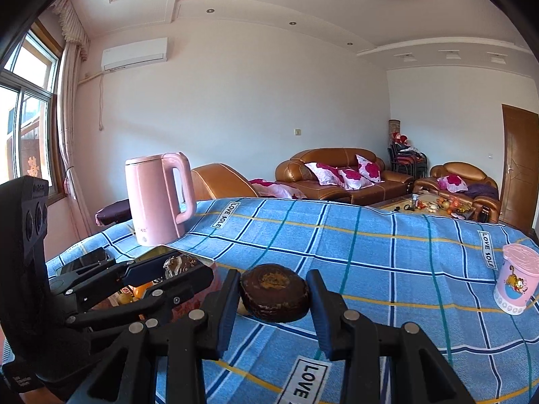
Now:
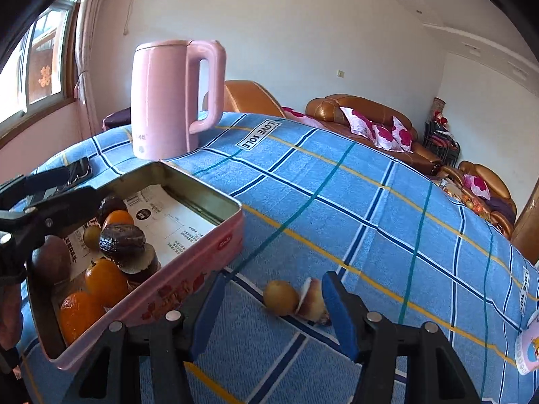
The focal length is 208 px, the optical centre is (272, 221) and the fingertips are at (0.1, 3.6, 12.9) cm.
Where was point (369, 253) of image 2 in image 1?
[307, 273]
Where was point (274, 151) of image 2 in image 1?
[238, 224]
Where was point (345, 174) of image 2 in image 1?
[288, 227]
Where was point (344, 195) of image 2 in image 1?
[289, 242]
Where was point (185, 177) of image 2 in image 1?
[181, 254]
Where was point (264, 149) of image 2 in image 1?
[231, 225]
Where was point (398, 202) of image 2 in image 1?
[331, 233]
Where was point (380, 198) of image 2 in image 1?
[316, 235]
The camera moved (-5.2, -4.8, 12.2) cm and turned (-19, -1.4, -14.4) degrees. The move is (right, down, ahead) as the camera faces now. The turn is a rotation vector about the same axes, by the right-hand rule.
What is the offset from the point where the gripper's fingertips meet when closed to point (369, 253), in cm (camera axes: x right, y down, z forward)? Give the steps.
Same point in image 1: (307, 273)
Lens distortion: too large to triangulate
Depth by eye ≈ 21.2 cm
Right of the camera ≈ 10.8 cm
Down from the camera ≈ 3.6 cm
From the fingertips = (right, down, depth) - fingertips = (10.8, 3.6, 21.2) - (0.1, 3.6, 12.9) = (10.7, 0.0, 8.3) cm
Between the fingers? no
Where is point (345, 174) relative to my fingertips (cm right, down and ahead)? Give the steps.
Same point in image 1: (288, 227)
Lens distortion: too large to triangulate
Depth by eye ≈ 29.7 cm
Right of the camera ≈ 11.1 cm
Down from the camera ≈ -7.1 cm
From the fingertips = (right, down, depth) - fingertips = (11.1, -7.1, 29.7) - (0.1, 3.6, 12.9) = (11.0, -10.7, 16.8) cm
Between the fingers? no
